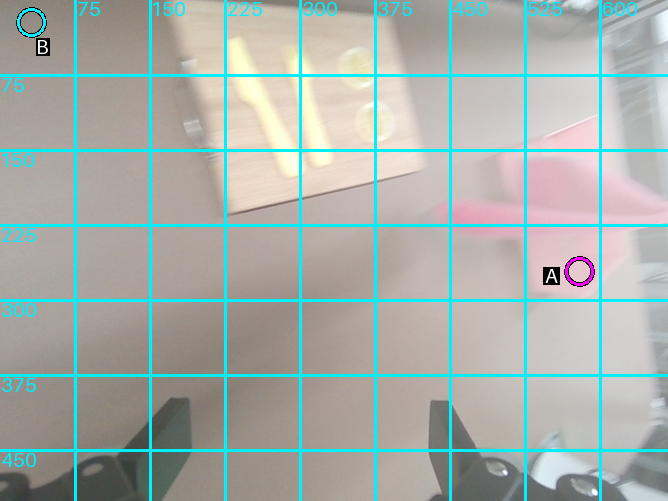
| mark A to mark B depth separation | 427 mm |
